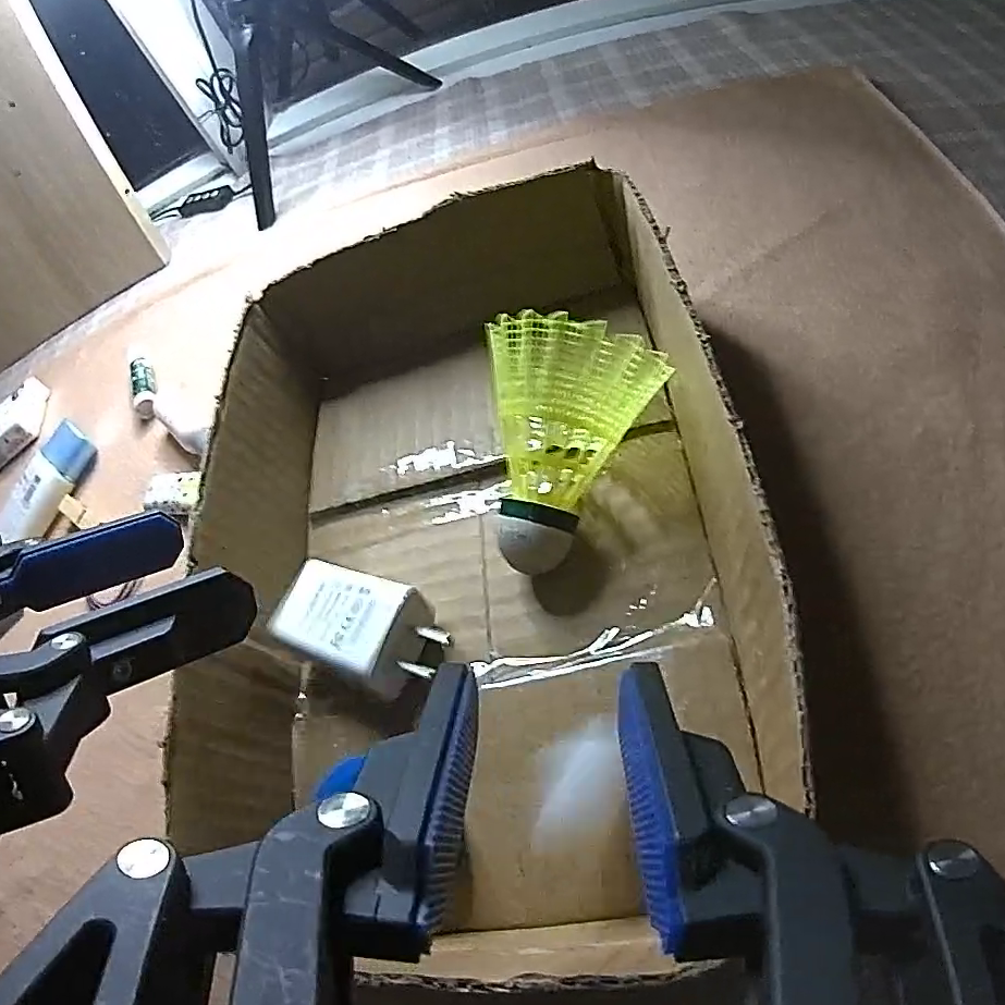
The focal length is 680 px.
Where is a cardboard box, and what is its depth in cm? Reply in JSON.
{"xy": [357, 450], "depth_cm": 27.7}
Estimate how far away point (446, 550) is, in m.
0.243
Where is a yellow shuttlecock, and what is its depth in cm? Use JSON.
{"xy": [570, 381], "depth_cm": 20.3}
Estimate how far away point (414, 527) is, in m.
0.252
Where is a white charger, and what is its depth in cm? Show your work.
Location: (364, 627)
Edges: (338, 673), (387, 579)
Apparent size = √((387 - 338)² + (673 - 579)²) = 106 px
Physical size ≈ 3.5 cm
Distance = focal length × physical size / apparent size = 680 × 3.5 / 106 = 22.5 cm
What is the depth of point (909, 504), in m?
0.202
